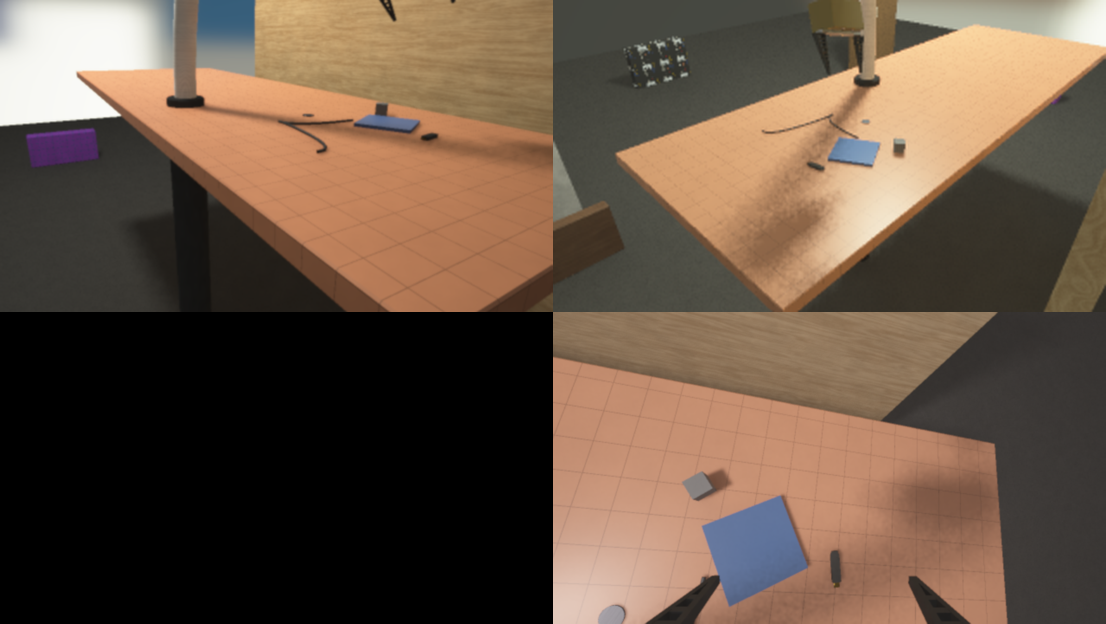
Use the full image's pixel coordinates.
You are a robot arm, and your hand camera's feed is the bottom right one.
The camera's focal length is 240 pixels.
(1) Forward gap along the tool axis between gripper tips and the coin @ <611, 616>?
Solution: 11.6cm
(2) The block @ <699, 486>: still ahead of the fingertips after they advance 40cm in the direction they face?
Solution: No
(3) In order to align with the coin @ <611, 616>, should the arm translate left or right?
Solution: Left
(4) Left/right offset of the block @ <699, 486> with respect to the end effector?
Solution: 15.6cm left
